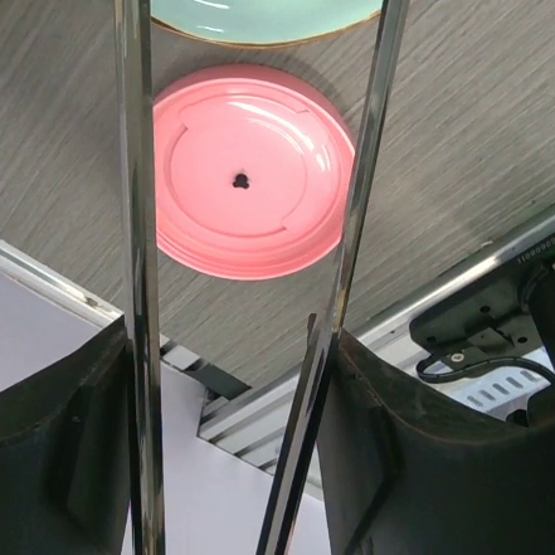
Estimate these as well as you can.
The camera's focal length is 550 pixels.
The lateral correction needed for the pink lid is to the right.
Ignoring sideways offset, the pink lid is ahead of the fingertips along the gripper's axis by 6 inches.
